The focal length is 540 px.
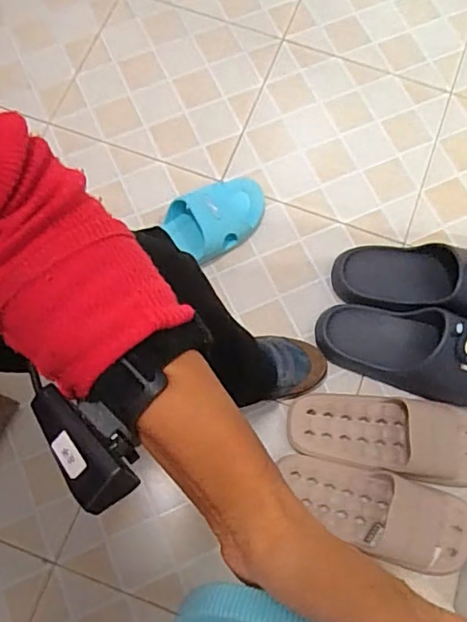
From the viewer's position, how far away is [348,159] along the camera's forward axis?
2.969 feet

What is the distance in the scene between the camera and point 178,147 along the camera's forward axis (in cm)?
92.2

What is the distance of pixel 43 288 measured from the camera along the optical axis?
0.897ft

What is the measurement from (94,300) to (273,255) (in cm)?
60.3

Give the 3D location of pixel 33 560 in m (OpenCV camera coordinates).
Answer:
(-0.264, 0.331, 0.689)

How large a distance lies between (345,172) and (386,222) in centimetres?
10.8

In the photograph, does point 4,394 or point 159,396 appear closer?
point 159,396

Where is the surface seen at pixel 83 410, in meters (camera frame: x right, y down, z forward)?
(-0.080, 0.053, 0.283)

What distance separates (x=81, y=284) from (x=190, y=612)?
0.542 feet

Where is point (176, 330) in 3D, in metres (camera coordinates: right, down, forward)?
(-0.029, 0.011, 0.277)

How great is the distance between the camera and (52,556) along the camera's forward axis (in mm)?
693

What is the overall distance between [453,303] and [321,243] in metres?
0.217

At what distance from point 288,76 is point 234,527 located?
89.6cm

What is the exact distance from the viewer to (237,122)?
36.63 inches

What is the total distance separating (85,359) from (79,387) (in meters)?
0.018

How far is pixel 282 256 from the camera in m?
0.853

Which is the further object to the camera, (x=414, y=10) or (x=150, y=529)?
(x=414, y=10)

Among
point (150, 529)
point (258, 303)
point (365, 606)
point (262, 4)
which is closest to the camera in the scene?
point (365, 606)

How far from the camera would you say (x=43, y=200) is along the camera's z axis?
275 millimetres

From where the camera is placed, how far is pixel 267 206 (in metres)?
0.878

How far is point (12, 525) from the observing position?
0.706 m

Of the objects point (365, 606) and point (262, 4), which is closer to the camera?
point (365, 606)

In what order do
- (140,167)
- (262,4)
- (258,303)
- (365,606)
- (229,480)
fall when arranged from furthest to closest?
1. (262,4)
2. (140,167)
3. (258,303)
4. (229,480)
5. (365,606)
